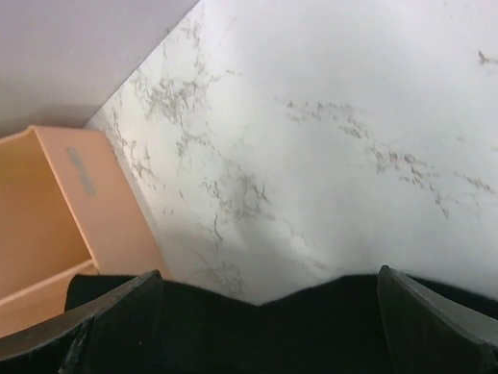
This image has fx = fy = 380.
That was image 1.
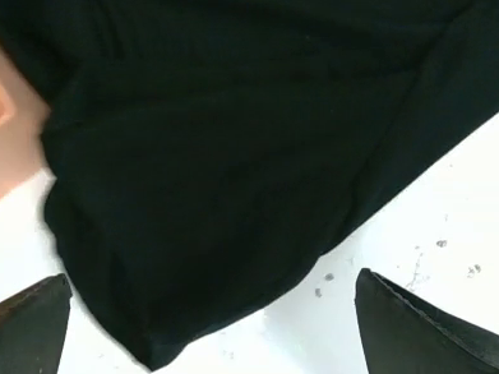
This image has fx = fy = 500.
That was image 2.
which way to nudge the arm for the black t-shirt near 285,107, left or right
Right.

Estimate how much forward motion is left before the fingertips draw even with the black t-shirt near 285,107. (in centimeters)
About 16.2 centimetres.

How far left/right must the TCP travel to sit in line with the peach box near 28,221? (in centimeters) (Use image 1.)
14.3 centimetres to the left.

